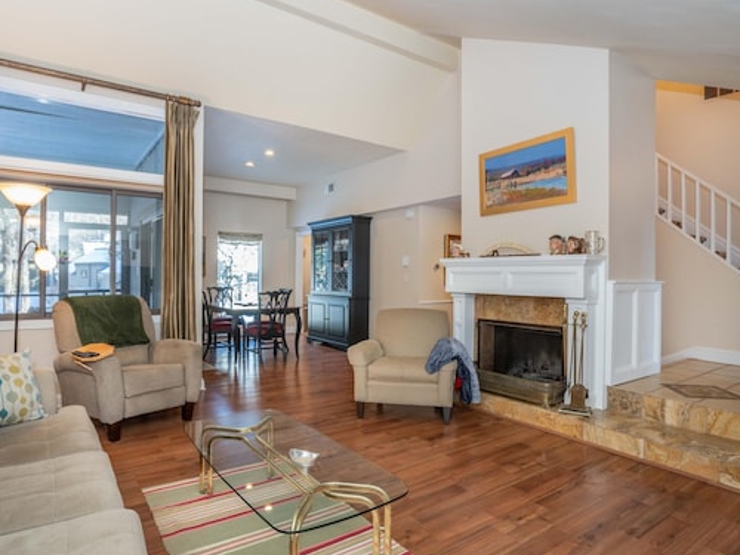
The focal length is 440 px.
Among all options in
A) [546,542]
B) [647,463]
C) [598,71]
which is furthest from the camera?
[598,71]

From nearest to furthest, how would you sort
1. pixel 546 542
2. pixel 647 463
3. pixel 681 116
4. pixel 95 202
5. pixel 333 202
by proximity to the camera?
pixel 546 542 < pixel 647 463 < pixel 95 202 < pixel 681 116 < pixel 333 202

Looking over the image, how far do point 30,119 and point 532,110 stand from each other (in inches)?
185

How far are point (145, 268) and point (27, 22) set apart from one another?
8.02 feet

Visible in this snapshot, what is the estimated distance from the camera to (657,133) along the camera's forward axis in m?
5.85

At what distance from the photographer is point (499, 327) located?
14.8ft

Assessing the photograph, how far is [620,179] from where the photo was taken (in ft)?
12.4

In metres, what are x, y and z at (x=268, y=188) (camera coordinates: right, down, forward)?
(-1.98, -1.72, 8.50)

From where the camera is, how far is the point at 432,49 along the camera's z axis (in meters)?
5.23

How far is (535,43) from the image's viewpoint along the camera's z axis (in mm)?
4086

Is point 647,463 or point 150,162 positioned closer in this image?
point 647,463

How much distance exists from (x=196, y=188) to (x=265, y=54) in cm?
156

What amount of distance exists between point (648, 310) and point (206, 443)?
3833mm

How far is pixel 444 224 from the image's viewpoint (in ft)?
21.7

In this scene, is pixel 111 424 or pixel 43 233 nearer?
pixel 111 424

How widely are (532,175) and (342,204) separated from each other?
3983mm

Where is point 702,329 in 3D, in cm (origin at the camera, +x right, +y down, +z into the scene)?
(349, 55, 478)

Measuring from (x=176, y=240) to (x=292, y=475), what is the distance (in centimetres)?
321

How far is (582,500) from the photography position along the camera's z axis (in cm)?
243

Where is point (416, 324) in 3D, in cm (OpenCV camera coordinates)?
(43, 44, 412)

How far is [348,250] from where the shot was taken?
7.12 metres

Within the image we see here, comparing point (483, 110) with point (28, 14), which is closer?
point (28, 14)

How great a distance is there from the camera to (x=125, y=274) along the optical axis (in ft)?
15.6
